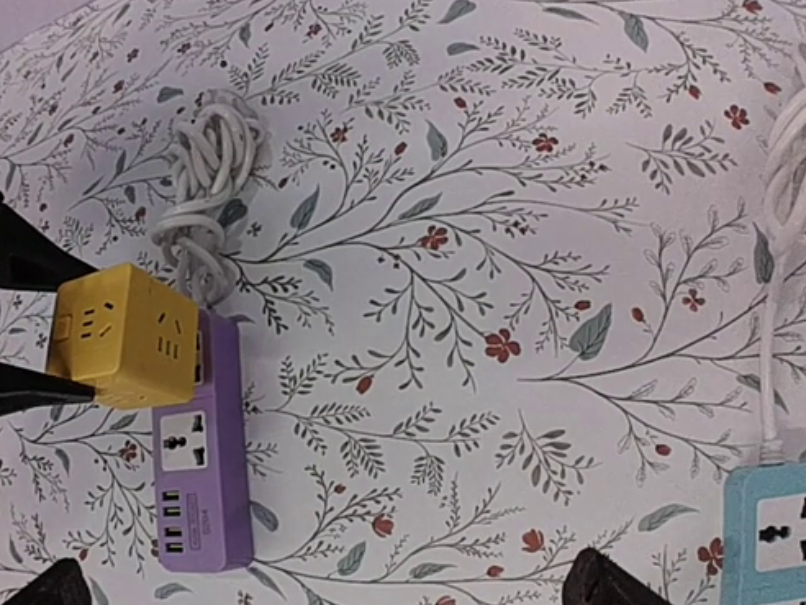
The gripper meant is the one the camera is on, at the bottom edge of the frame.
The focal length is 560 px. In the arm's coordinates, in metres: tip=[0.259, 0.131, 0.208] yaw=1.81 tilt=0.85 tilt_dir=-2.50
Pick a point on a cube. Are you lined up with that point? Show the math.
Cube: at (126, 336)
Going straight down, the gripper lands at: (487, 520)
Gap right in the picture ≈ -0.141 m
Gap up in the picture ≈ 0.091 m
Picture right, in the arm's axes = (cos(yaw), sin(yaw)) = (cos(1.81), sin(1.81)) = (-0.237, 0.972)
Picture up, in the arm's axes = (-sin(yaw), cos(yaw)) = (-0.972, -0.237)
Move = gap right × picture right + gap up × picture up = -0.141 × (-0.237, 0.972) + 0.091 × (-0.972, -0.237) = (-0.055, -0.159) m
New position = tip + move = (0.259, 0.131) + (-0.055, -0.159) = (0.204, -0.028) m
Length of the move = √((-0.055)² + (-0.159)²) = 0.168 m
Lined up (within 0.02 m)? 0.168 ≥ 0.02, so no
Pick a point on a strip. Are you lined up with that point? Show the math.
Strip: at (195, 466)
Going straight down, the gripper lands at: (487, 520)
Gap right in the picture ≈ -0.157 m
Gap up in the picture ≈ 0.035 m
Picture right, in the arm's axes = (cos(yaw), sin(yaw)) = (cos(1.81), sin(1.81)) = (-0.237, 0.972)
Picture up, in the arm's axes = (-sin(yaw), cos(yaw)) = (-0.972, -0.237)
Move = gap right × picture right + gap up × picture up = -0.157 × (-0.237, 0.972) + 0.035 × (-0.972, -0.237) = (0.003, -0.161) m
New position = tip + move = (0.259, 0.131) + (0.003, -0.161) = (0.262, -0.030) m
Length of the move = √(0.003² + (-0.161)²) = 0.161 m
Lined up (within 0.02 m)? 0.161 ≥ 0.02, so no
